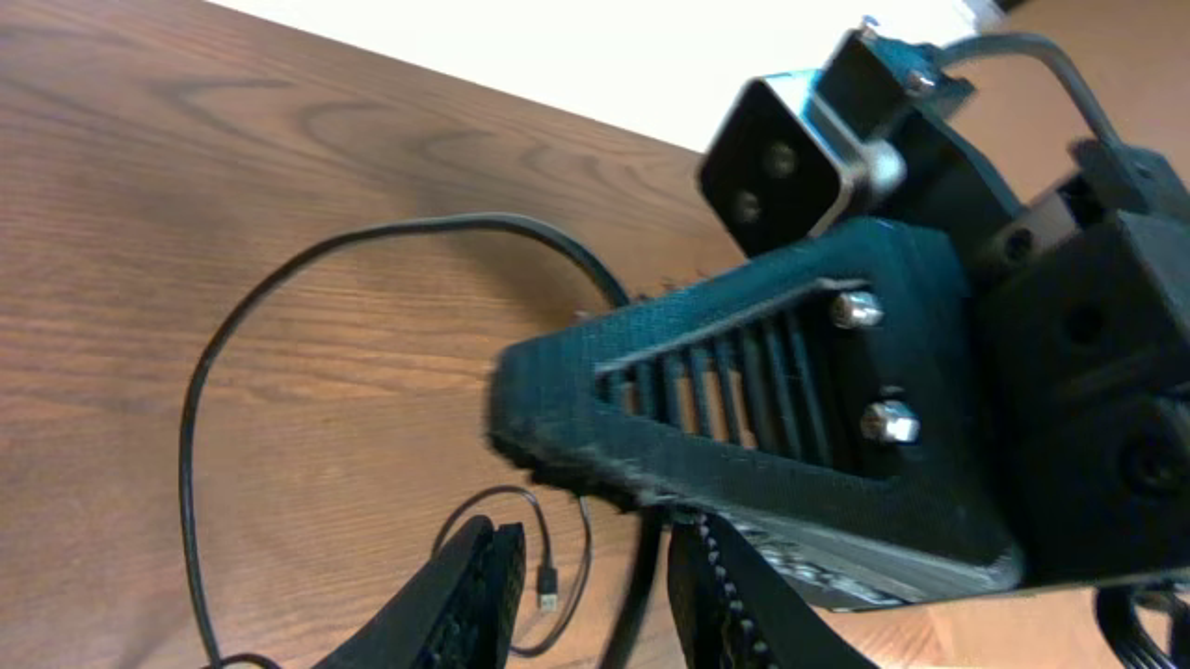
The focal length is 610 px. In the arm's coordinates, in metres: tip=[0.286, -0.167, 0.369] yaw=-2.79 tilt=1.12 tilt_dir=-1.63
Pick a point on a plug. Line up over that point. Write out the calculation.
Plug: pixel (547, 575)
Spot straight below the gripper: (186, 635)
Gap right in the image ≈ 0.247 m
Gap up in the image ≈ 0.055 m
Image right, in the arm's axes = (cos(yaw), sin(yaw)) = (cos(-2.79), sin(-2.79)) = (-0.939, -0.344)
Image up, in the arm's axes = (-sin(yaw), cos(yaw)) = (0.344, -0.939)
Move = gap right · image right + gap up · image up = 0.247 · (-0.939, -0.344) + 0.055 · (0.344, -0.939) = (-0.213, -0.137) m
Target = tip + move = (0.286, -0.167) + (-0.213, -0.137) = (0.073, -0.304) m
Distance to move = √((-0.213)² + (-0.137)²) = 0.253 m
Lined up before the move (within 0.02 m)? 0.253 ≥ 0.02, so no
